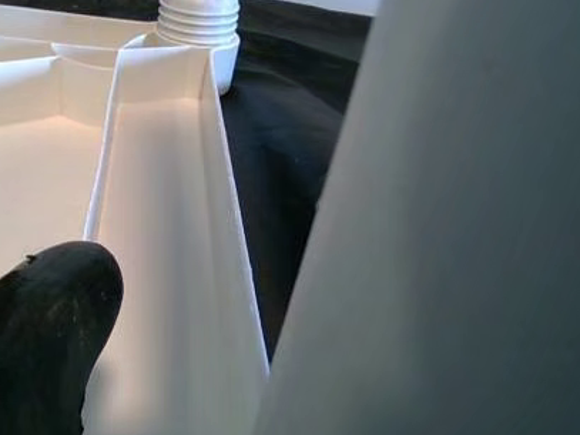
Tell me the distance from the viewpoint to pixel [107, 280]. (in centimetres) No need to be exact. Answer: 10 centimetres
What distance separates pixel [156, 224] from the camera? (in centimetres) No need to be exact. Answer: 23 centimetres
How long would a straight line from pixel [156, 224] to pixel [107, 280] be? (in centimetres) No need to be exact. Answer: 13 centimetres
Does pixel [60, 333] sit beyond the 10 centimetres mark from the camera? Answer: nope
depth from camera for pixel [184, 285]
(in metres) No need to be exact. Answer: 0.20 metres
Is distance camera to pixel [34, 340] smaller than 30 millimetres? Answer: nope
